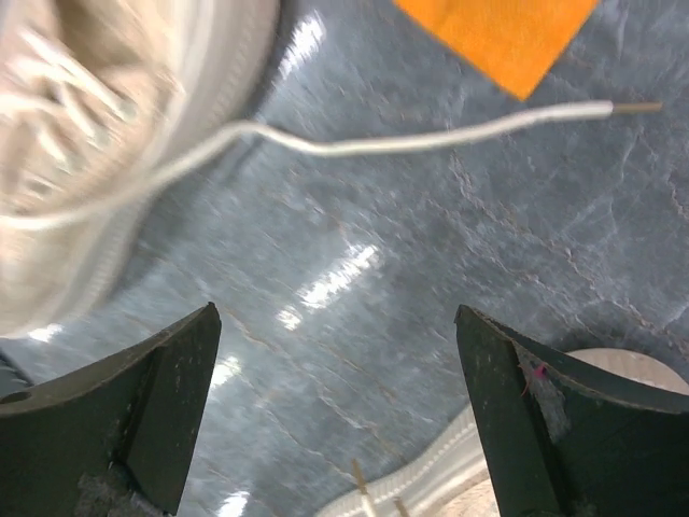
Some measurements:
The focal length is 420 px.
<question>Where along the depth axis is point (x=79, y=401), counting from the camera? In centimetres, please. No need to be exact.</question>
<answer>It's roughly 7 centimetres from the lens.</answer>
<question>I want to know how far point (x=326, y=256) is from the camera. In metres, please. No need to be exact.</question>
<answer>Approximately 0.23 metres.</answer>
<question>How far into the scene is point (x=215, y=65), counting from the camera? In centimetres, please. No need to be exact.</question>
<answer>I'd estimate 17 centimetres.</answer>
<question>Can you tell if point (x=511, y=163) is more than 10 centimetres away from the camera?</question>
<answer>Yep</answer>
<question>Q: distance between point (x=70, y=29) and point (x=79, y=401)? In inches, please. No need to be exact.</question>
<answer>It comes to 7 inches.</answer>
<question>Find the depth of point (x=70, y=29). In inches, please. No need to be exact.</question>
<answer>That's 7 inches.</answer>
